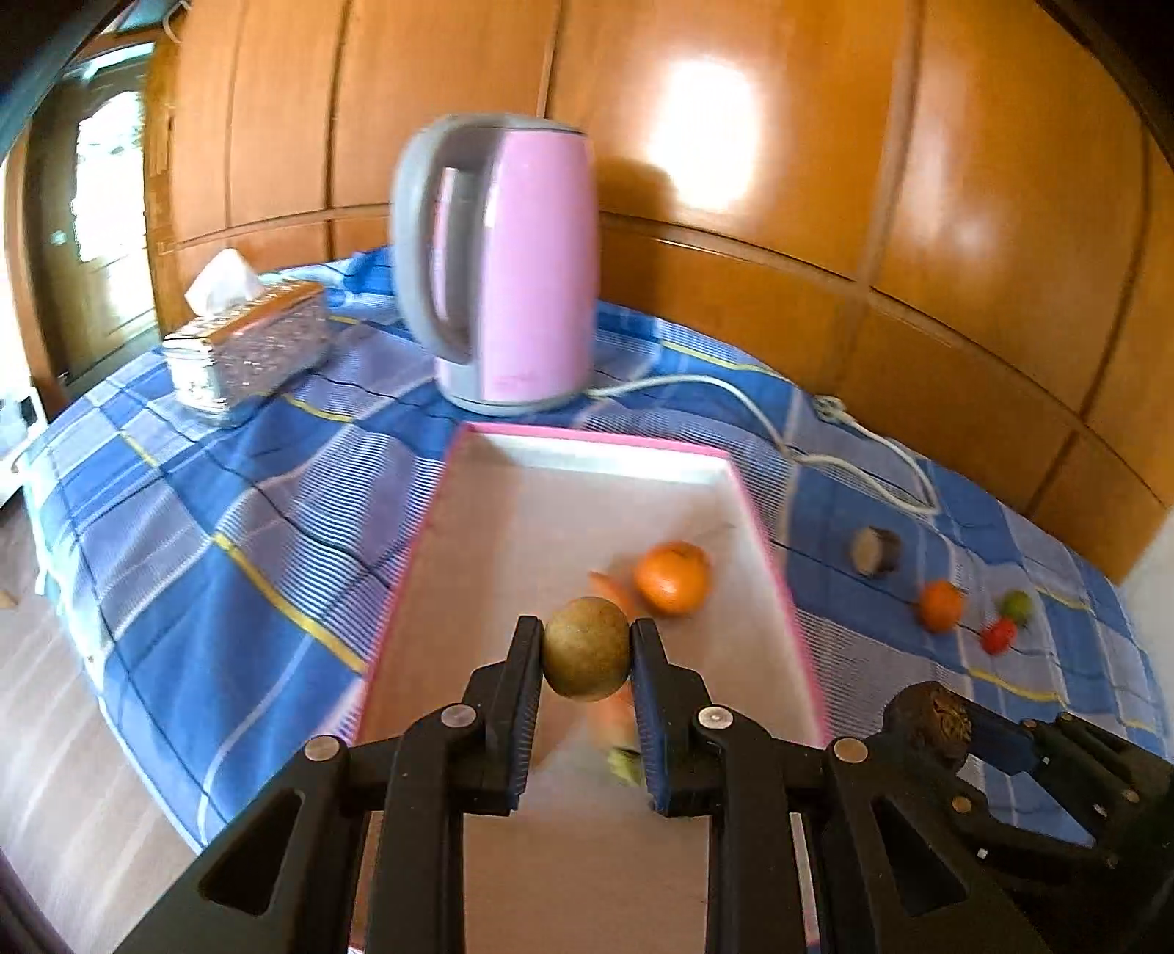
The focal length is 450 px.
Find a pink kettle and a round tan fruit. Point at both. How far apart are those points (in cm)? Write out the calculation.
Pink kettle: at (495, 236), depth: about 26.1 cm
Round tan fruit: at (585, 641), depth: about 10.4 cm
Difference in the image plane: about 22.5 cm
Depth difference = 26.1 - 10.4 = 15.7 cm
Total distance = sqrt(difference in the image plane^2 + depth difference^2) = sqrt(22.5^2 + 15.7^2) = 27.4 cm
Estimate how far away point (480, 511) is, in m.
0.27
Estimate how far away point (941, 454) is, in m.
0.43
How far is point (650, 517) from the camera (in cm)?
28.0
